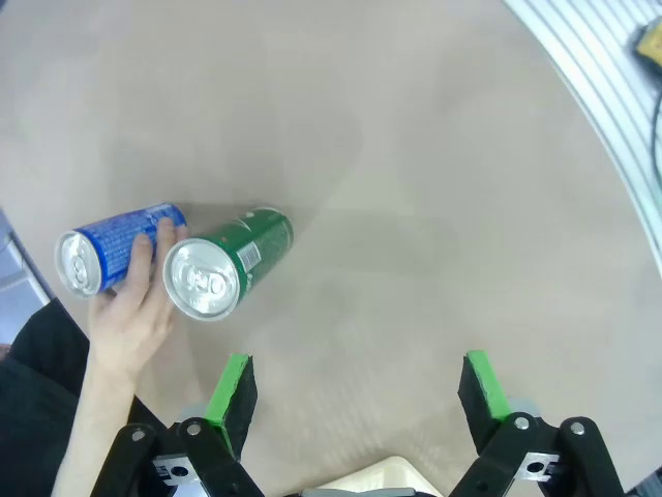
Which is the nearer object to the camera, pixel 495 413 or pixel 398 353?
pixel 495 413

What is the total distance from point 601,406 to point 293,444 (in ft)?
1.231

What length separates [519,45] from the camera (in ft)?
0.853

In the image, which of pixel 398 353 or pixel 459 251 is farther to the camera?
pixel 398 353

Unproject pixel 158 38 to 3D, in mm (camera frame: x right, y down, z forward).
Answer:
(-170, -215, 303)

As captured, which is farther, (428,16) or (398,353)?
(398,353)

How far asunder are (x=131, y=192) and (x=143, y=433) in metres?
0.326

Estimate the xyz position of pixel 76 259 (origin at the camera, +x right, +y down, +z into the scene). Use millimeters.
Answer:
(-185, 3, 230)

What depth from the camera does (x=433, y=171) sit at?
302 millimetres

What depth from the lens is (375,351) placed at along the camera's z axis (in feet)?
1.165

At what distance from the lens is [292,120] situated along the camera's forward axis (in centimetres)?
30.8

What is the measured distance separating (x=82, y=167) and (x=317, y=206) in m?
0.276

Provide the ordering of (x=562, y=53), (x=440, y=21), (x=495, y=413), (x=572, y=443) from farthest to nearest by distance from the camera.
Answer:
(x=562, y=53)
(x=440, y=21)
(x=495, y=413)
(x=572, y=443)

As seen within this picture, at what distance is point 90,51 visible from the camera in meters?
0.315

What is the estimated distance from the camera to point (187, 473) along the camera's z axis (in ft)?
0.288

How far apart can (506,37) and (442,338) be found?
282 millimetres

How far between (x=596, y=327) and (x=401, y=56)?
0.325 m

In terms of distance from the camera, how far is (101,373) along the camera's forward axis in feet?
0.936

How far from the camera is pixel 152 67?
31.2 centimetres

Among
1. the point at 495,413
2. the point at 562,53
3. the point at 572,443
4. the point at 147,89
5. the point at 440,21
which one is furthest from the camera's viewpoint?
the point at 562,53

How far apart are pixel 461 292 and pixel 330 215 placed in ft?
0.451

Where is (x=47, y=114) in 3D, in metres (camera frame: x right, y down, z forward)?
(-0.346, -0.172, 0.343)

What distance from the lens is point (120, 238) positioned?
0.252 m
